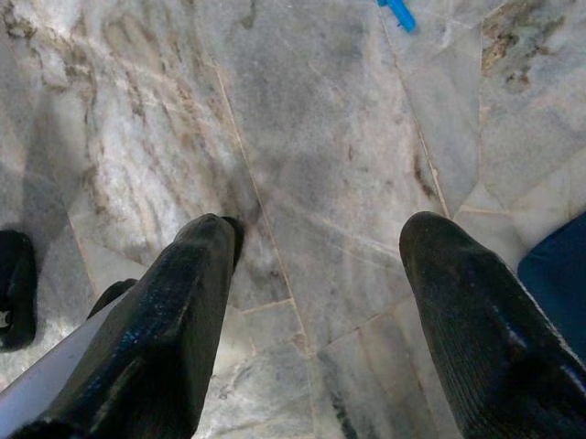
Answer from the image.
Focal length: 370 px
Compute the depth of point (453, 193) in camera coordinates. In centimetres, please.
67.1 centimetres.

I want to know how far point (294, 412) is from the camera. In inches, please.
25.9 inches.

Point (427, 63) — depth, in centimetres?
65.3 centimetres.

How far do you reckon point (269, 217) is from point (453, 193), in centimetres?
33.7 centimetres.

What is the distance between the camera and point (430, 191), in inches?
26.2 inches.

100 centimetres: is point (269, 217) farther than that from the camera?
No.

